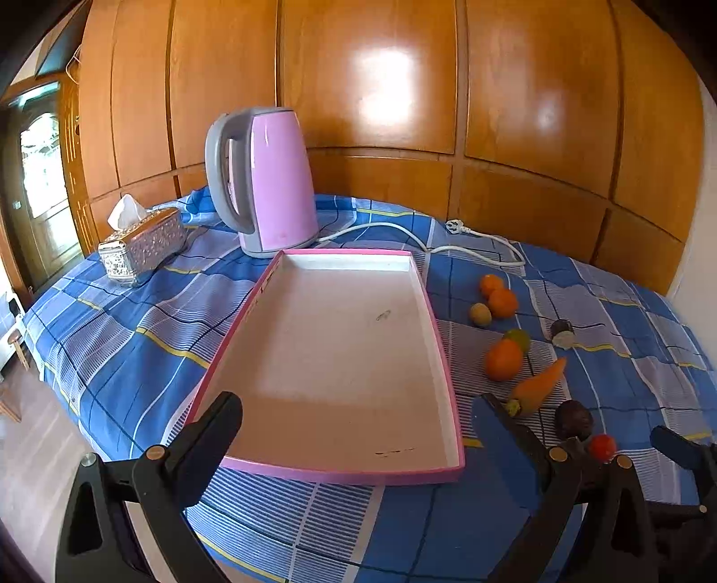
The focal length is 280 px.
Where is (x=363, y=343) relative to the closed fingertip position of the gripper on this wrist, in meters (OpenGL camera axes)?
(0.007, 0.004, -0.137)

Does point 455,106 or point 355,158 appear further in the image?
point 355,158

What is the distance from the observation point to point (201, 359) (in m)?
0.24

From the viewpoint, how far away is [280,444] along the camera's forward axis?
0.590 ft

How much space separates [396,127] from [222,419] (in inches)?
22.38

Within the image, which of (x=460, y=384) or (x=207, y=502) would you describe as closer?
(x=207, y=502)

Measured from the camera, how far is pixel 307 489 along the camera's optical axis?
155mm

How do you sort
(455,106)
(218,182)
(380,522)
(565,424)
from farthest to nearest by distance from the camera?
1. (455,106)
2. (218,182)
3. (565,424)
4. (380,522)

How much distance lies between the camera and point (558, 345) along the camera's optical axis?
10.54 inches

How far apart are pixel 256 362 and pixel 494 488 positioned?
0.747 feet

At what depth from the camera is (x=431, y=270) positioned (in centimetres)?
39.0

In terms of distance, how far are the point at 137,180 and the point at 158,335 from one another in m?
0.81

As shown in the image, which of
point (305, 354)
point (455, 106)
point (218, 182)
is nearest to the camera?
point (305, 354)

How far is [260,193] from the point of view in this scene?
1.189ft

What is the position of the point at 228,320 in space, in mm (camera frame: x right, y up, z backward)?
(-148, -11, -297)

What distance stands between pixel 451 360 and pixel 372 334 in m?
0.08

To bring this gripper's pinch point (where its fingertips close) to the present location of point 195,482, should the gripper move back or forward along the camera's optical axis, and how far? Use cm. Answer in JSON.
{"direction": "back", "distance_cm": 6.9}

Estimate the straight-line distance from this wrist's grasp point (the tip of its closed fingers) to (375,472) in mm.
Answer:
58

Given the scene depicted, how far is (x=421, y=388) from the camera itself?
0.729 ft

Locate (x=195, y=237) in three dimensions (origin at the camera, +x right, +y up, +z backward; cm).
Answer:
(-35.9, 16.6, -52.4)

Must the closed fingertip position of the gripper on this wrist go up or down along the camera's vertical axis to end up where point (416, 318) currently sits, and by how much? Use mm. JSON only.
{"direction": "up", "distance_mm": 28}

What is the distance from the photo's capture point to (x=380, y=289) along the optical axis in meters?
0.34

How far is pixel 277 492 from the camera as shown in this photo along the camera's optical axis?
0.499ft

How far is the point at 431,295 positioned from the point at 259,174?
0.974ft

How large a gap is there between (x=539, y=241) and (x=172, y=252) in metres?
0.79

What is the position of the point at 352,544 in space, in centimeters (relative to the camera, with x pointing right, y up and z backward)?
(-0.2, -14.5, -12.7)

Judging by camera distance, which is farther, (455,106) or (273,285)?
(455,106)
